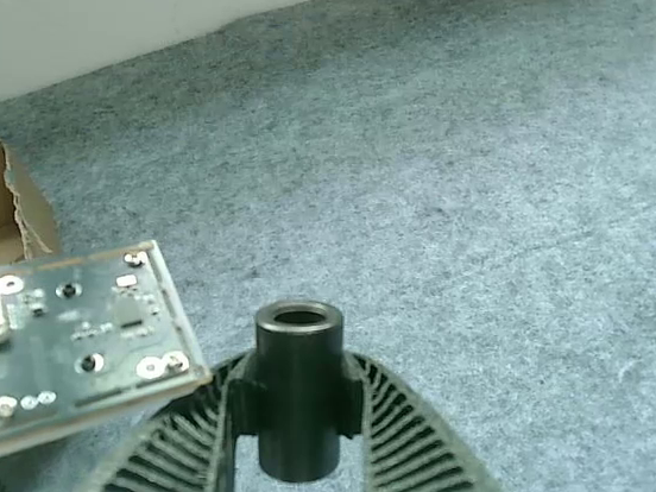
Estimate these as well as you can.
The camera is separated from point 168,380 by 10 cm.
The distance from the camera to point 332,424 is 11 cm.
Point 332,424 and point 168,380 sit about 3 cm from each other.
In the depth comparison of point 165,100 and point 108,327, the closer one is point 108,327.
